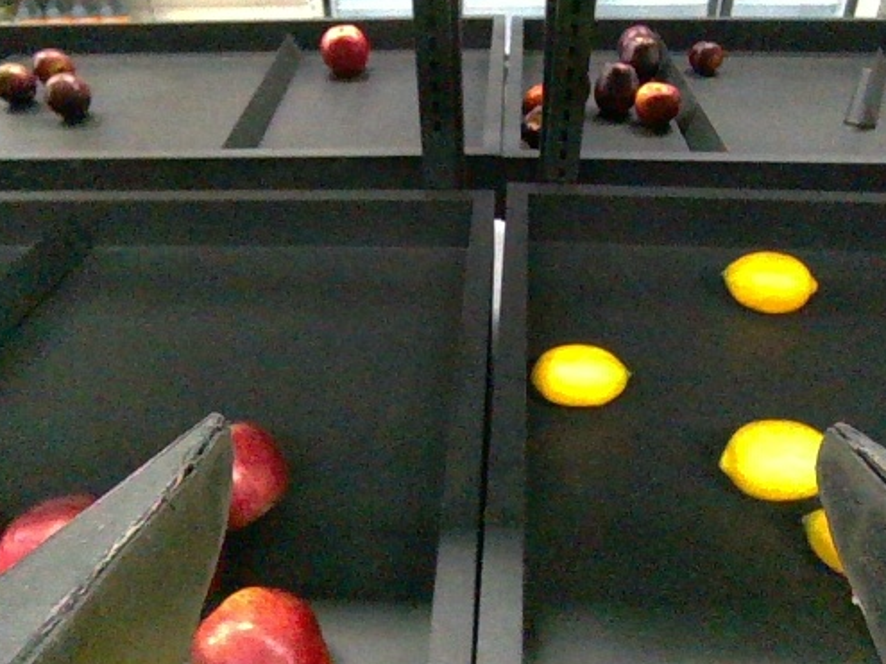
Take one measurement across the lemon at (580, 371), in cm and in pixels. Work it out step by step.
Real size ≈ 5.9 cm
Edge pixels: (580, 344), (580, 407)
Size in pixels = 407 - 344 = 63 px
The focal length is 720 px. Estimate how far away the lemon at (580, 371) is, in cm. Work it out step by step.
Depth = focal length · real size / size in pixels = 720 · 5.9 / 63 = 67.4 cm
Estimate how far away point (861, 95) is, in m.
1.224
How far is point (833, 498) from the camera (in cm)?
9.8
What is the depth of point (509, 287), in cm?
73.3
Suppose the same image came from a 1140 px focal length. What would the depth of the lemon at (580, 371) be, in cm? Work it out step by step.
Depth = focal length · real size / size in pixels = 1140 · 5.9 / 63 = 106.8 cm
